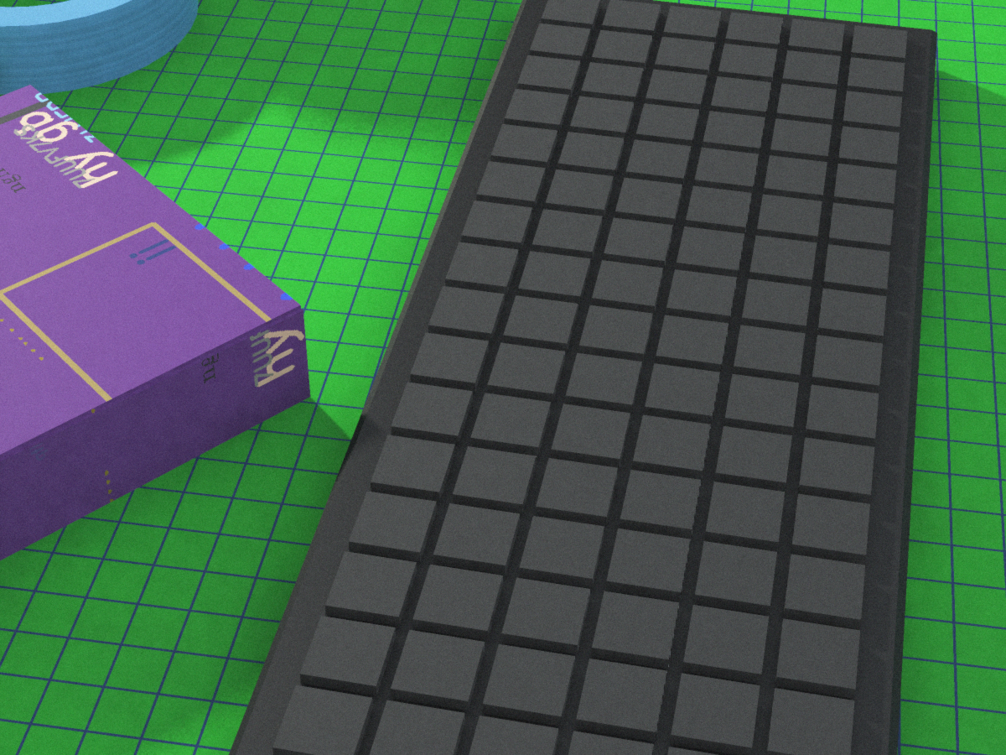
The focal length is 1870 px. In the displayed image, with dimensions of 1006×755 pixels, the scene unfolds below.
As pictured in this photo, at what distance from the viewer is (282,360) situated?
456 millimetres

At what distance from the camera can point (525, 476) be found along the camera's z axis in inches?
16.71

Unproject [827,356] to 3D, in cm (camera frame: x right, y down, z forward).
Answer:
(7.9, -0.5, 45.7)

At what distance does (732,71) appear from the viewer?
0.555 meters

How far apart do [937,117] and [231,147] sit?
213mm

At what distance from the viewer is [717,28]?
57.4 cm

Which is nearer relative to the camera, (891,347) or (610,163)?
(891,347)

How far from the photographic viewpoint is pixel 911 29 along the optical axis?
22.81 inches

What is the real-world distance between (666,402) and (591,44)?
0.168m

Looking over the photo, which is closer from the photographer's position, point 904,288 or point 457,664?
point 457,664

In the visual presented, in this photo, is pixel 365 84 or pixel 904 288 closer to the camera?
pixel 904 288

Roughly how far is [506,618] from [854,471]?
0.091m

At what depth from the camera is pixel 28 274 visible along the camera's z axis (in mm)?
460

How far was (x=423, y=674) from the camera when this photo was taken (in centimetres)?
38.1

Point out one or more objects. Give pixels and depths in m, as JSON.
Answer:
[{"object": "keyboard", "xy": [638, 410], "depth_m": 0.446}]

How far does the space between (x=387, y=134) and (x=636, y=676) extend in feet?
0.758

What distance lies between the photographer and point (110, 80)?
1.906ft

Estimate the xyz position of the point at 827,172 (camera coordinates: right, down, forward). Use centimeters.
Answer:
(9.0, -5.7, 52.1)
